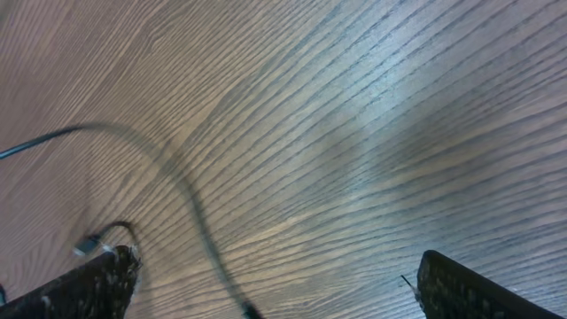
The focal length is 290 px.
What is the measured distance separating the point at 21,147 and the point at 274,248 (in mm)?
380

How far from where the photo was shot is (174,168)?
0.936ft

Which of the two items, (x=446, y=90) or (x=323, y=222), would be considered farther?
(x=323, y=222)

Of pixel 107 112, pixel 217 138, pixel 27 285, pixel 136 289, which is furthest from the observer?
pixel 27 285

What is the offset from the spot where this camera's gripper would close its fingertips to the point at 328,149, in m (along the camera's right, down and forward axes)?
(0.037, -0.042, 0.126)

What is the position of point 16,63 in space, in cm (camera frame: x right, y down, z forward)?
(-32.9, -11.8, 35.4)

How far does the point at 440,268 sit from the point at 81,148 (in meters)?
0.38

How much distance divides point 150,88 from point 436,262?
278 mm

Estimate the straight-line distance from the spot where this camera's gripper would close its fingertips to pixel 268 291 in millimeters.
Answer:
196

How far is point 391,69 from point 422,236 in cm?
12.0

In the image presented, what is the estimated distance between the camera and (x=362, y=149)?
0.21 meters

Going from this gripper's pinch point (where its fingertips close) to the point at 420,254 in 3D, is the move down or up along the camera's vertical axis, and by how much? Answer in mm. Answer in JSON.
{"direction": "down", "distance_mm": 36}

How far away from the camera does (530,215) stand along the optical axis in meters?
0.18

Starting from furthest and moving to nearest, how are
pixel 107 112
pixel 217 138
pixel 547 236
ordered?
pixel 107 112
pixel 217 138
pixel 547 236

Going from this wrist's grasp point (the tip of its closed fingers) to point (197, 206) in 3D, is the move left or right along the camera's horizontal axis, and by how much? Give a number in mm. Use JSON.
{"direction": "left", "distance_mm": 82}

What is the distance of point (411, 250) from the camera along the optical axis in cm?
21.1

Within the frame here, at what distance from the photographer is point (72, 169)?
35.1 centimetres

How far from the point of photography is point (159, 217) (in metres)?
0.31

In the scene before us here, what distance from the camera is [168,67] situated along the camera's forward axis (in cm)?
26.5

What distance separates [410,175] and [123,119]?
0.28 meters

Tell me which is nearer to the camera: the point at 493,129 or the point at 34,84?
the point at 493,129

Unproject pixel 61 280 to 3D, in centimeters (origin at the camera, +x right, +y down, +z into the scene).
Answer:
(-5.2, 2.9, 6.7)

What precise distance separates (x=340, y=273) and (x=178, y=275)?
0.18 meters

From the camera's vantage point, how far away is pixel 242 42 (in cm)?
23.2

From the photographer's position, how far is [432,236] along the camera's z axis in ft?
0.67

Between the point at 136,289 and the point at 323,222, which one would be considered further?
the point at 136,289

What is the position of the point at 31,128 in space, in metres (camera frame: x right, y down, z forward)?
(-0.323, -0.039, 0.368)
